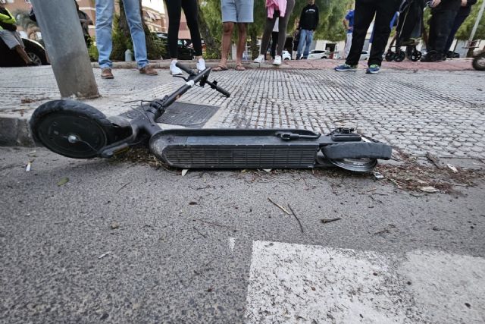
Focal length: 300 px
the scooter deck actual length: 50.1cm
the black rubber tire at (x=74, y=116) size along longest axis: 24.3cm
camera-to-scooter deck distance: 89.0cm
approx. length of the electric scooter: 106.3cm
